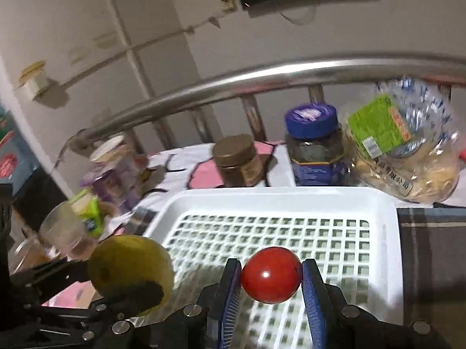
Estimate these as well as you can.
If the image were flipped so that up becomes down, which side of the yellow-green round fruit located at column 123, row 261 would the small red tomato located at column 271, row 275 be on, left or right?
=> right
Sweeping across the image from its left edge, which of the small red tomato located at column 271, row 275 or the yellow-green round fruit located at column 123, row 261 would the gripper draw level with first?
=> the yellow-green round fruit
